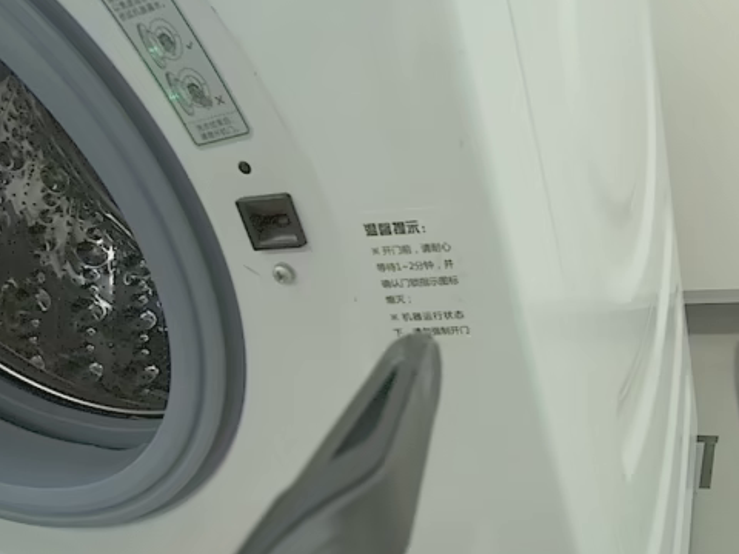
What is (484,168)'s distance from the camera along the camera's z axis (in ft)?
0.78

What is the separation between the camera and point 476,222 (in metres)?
0.25

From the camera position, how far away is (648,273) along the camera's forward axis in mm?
524

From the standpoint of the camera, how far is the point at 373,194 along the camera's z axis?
0.840 ft

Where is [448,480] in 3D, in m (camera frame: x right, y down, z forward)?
(0.030, 0.082, 0.305)

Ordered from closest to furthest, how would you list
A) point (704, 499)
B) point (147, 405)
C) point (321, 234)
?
point (321, 234) → point (147, 405) → point (704, 499)

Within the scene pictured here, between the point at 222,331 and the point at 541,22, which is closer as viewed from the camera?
the point at 541,22

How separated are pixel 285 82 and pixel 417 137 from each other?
0.04 meters

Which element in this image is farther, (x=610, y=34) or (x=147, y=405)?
(x=147, y=405)

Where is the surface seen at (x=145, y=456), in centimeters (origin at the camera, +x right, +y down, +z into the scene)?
(-10.7, 8.7, 39.4)

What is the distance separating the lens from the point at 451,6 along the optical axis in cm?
22.2

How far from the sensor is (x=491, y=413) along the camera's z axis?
280 millimetres

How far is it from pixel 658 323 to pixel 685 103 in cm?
36.8

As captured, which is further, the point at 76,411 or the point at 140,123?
the point at 76,411

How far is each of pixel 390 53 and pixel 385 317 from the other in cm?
9.1

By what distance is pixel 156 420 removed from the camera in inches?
19.35

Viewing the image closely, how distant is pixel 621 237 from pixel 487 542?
0.20m

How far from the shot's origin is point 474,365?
0.894 ft

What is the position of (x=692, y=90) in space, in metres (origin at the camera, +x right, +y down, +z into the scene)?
(0.343, -0.209, 0.785)

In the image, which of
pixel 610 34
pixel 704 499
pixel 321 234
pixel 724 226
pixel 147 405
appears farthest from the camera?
pixel 724 226

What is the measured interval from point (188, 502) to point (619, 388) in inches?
9.09

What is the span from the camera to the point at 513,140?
25.3 centimetres

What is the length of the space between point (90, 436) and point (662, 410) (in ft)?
1.27
